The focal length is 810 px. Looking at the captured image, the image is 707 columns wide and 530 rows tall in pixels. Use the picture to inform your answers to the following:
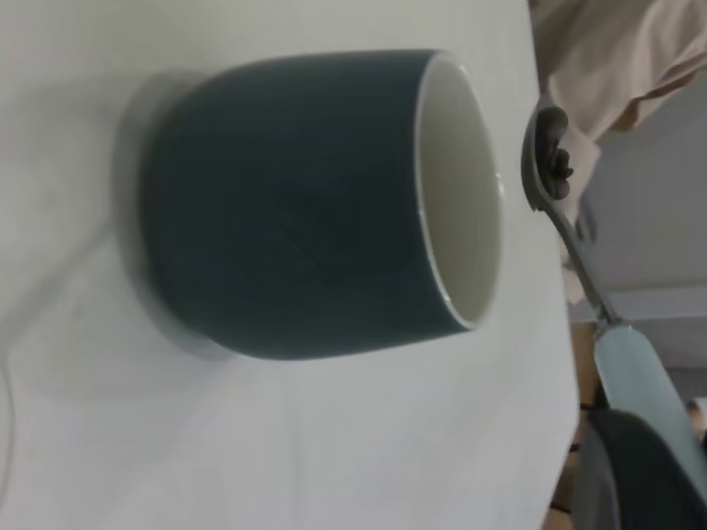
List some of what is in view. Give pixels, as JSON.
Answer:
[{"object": "loaded spoon", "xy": [559, 184]}]

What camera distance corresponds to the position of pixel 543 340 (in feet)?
2.288

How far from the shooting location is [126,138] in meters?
0.241

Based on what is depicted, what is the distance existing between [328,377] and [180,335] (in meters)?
0.099

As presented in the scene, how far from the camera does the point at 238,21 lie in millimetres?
303

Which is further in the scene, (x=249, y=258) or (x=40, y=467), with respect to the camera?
(x=249, y=258)

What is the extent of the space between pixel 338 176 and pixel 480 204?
0.240ft

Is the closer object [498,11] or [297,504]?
[297,504]

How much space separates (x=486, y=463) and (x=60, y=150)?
1.268 ft

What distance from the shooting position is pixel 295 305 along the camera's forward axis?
22.8 centimetres

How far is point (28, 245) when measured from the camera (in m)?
0.206

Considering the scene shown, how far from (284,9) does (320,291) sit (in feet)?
0.531

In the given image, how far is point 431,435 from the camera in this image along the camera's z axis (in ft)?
1.452

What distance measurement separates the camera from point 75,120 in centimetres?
22.5

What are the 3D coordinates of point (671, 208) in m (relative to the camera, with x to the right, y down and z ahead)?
(0.595, -0.106, 1.524)

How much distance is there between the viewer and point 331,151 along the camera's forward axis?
0.690ft

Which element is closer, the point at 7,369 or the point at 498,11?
the point at 7,369

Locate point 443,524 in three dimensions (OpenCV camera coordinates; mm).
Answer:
(50, 144, 448)
